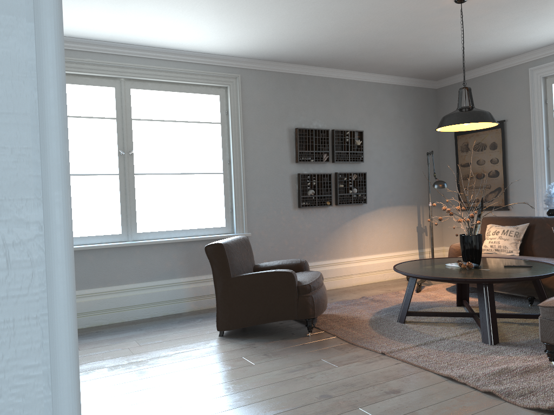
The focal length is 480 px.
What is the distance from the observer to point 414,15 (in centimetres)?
434

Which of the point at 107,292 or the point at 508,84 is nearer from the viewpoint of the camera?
the point at 107,292

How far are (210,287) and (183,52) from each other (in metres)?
2.51

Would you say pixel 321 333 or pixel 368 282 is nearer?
pixel 321 333

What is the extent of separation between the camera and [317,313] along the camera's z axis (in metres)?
3.93

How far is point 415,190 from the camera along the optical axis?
6722 millimetres

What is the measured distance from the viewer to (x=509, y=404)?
8.15 feet

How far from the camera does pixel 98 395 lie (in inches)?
112

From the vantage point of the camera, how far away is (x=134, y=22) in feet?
13.8

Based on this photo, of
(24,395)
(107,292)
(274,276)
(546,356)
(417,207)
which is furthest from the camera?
(417,207)

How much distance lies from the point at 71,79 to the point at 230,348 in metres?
2.96

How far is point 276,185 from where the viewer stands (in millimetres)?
5628

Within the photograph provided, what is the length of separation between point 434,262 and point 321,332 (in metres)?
1.26

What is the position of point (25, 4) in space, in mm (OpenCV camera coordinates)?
(-109, -87, 208)

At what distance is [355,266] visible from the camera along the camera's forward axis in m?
6.13

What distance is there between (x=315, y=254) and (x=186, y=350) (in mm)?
2544

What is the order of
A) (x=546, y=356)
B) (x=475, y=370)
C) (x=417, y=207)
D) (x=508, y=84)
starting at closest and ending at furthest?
(x=475, y=370), (x=546, y=356), (x=508, y=84), (x=417, y=207)

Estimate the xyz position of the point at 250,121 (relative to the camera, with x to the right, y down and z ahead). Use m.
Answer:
(-0.30, -0.94, 5.48)

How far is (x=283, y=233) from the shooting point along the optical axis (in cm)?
566

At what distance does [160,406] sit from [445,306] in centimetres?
302

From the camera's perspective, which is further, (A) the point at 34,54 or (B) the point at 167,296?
(B) the point at 167,296

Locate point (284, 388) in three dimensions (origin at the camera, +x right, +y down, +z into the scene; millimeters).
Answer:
(43, 1089, 2839)

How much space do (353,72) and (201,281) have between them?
3237mm
